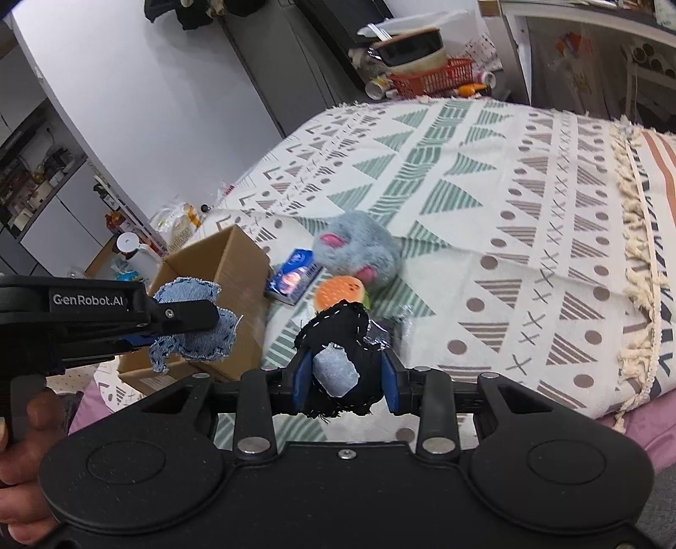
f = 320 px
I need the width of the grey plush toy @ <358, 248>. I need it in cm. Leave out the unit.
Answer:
7
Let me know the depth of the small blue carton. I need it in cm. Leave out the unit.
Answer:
38
